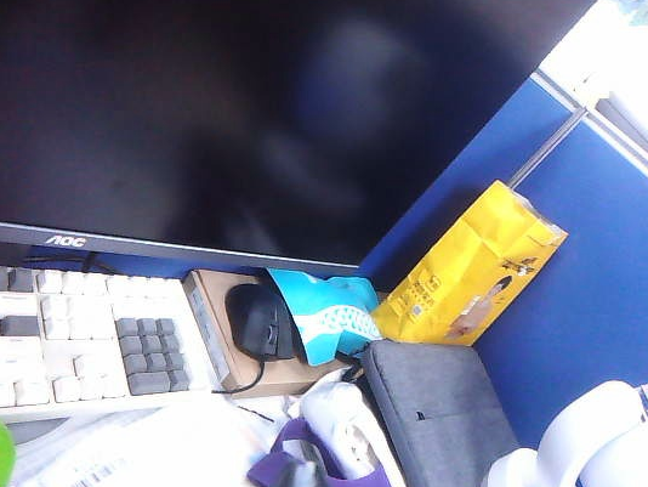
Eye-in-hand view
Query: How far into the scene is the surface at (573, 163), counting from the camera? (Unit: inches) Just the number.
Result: 32.0
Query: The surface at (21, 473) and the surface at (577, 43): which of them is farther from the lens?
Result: surface at (577, 43)
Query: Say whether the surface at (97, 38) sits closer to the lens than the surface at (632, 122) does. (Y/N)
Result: Y.
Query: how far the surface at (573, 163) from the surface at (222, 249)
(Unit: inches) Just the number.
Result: 23.1
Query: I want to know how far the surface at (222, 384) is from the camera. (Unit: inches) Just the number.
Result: 23.9
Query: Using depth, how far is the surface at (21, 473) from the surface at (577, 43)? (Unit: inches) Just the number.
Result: 94.0
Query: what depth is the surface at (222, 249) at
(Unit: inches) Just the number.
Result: 18.6
